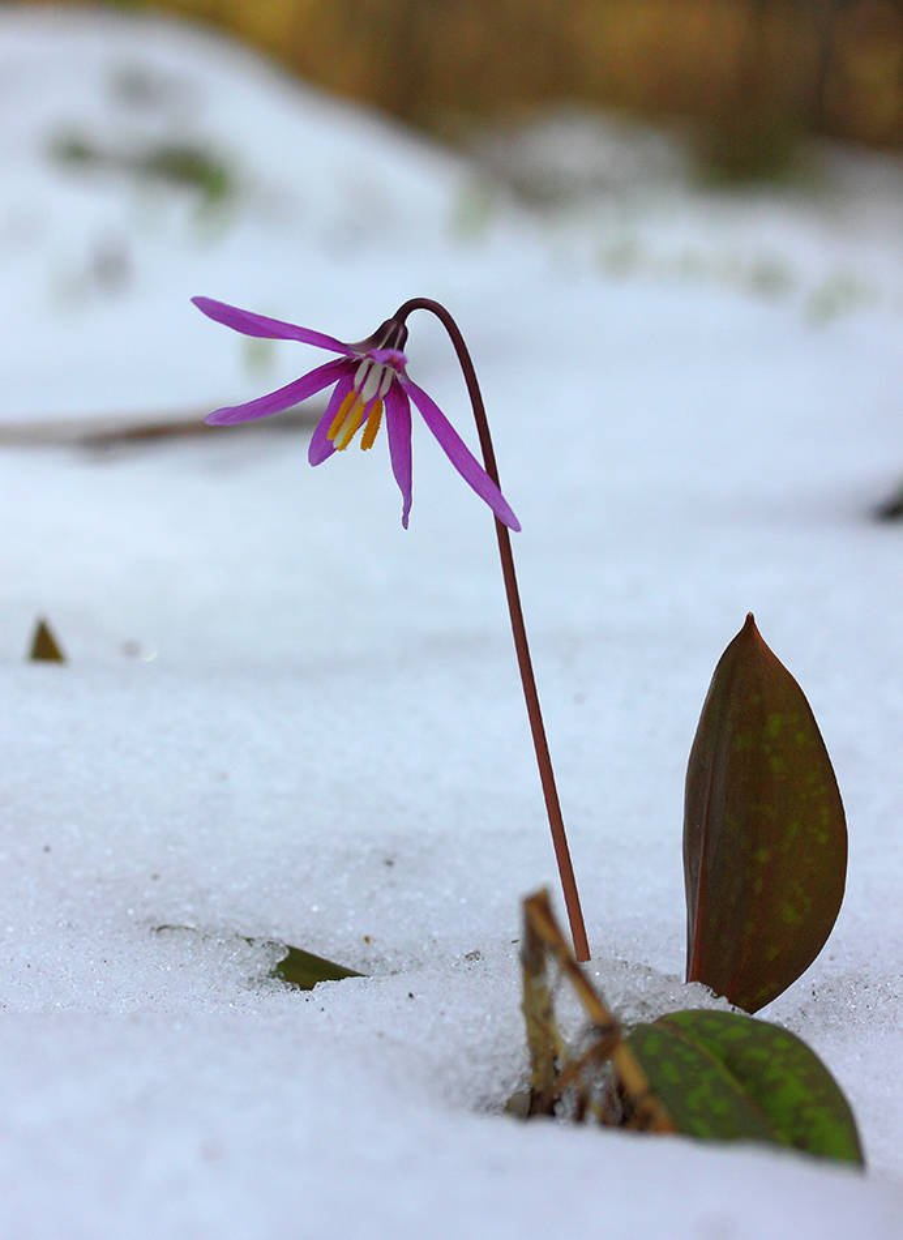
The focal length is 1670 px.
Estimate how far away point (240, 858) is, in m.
0.333
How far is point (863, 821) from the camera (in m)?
0.343
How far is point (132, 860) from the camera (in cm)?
32.6
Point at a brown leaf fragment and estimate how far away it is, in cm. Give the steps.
Pixel: (758, 829)
Endpoints: (750, 614), (754, 1009)
Size in pixels = √((754 - 750)² + (1009 - 614)²) = 395 px
Physical size ≈ 6.2 cm
Depth = focal length · physical size / size in pixels = 1670 · 6.2 / 395 = 26.2 cm
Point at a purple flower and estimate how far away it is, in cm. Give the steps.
Pixel: (359, 400)
Endpoints: (192, 298), (518, 522)
Size in pixels = √((518 - 192)² + (522 - 298)²) = 396 px
Physical size ≈ 6.4 cm
Depth = focal length · physical size / size in pixels = 1670 · 6.4 / 396 = 27.0 cm
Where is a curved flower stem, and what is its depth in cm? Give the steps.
Pixel: (518, 627)
Endpoints: (440, 303), (586, 956)
Size in pixels = √((586 - 440)² + (956 - 303)²) = 669 px
Physical size ≈ 10.6 cm
Depth = focal length · physical size / size in pixels = 1670 · 10.6 / 669 = 26.5 cm
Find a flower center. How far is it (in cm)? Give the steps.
Pixel: (362, 405)
Endpoints: (341, 450), (381, 363)
Size in pixels = √((381 - 341)² + (450 - 363)²) = 96 px
Physical size ≈ 1.6 cm
Depth = focal length · physical size / size in pixels = 1670 · 1.6 / 96 = 27.8 cm
